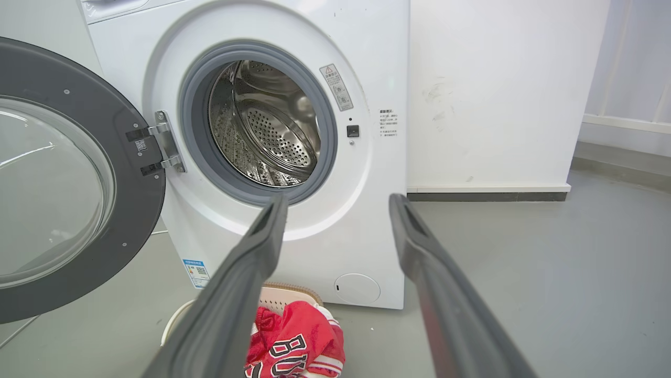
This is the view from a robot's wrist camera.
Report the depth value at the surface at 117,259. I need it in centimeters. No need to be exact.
52

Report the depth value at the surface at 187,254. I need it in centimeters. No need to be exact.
70

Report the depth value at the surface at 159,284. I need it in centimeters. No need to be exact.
86

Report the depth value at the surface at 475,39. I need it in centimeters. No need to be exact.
85

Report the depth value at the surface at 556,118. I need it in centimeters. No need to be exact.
91

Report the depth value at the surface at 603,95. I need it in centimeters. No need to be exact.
120

